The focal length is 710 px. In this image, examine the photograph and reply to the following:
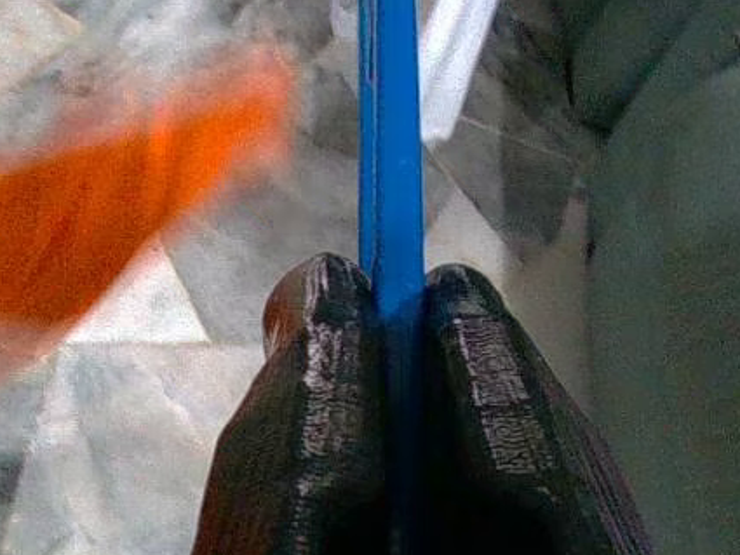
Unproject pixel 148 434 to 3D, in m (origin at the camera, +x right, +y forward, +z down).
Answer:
(-0.250, 0.786, 0.177)

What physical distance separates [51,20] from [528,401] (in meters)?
1.143

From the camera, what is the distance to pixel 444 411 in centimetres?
7.0

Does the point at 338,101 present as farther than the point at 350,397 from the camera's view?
Yes

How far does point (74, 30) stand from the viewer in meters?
1.022

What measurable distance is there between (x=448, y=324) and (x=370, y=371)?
0.012 m

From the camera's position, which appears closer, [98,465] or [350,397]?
[350,397]

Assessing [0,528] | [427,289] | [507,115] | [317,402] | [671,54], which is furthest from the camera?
[507,115]

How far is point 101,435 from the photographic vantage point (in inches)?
30.37

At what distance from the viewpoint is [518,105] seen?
118.5cm

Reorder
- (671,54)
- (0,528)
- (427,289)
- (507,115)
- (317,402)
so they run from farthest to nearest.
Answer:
1. (507,115)
2. (671,54)
3. (0,528)
4. (427,289)
5. (317,402)

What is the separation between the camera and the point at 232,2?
44.75 inches

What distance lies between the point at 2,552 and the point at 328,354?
2.557 feet

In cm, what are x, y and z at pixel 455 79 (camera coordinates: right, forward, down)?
(9.2, 76.7, -21.4)

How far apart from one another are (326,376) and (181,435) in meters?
0.776

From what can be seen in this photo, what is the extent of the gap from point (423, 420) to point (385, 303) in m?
0.017

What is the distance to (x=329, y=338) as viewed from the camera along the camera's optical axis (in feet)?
0.238

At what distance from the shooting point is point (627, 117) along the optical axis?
0.975 metres

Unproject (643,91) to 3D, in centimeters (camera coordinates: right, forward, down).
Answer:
(36.2, 95.5, -24.7)

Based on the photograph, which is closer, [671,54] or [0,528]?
[0,528]

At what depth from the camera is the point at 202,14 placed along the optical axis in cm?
110.7

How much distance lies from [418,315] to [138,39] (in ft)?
3.566

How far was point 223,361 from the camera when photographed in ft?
2.770
